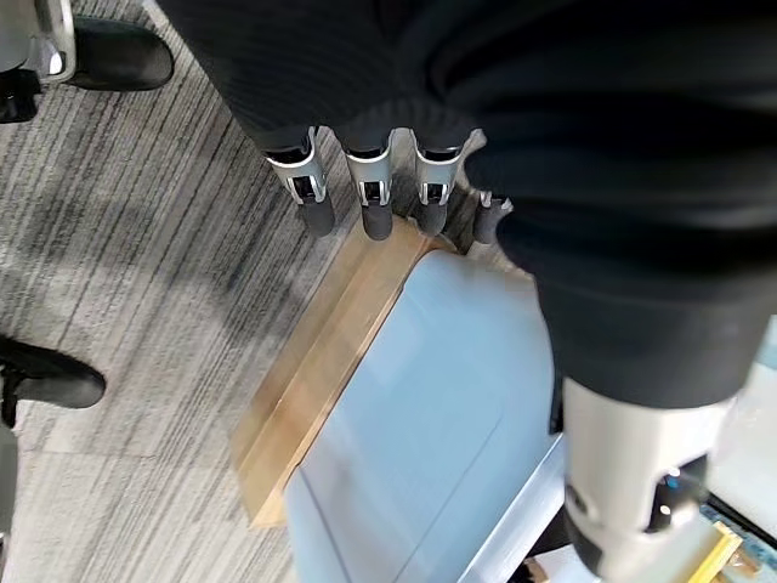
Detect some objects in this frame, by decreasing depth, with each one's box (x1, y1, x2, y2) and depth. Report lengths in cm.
- wooden block: [231, 217, 449, 527]; 60.2 cm
- light blue plastic bin: [285, 251, 552, 583]; 39.6 cm

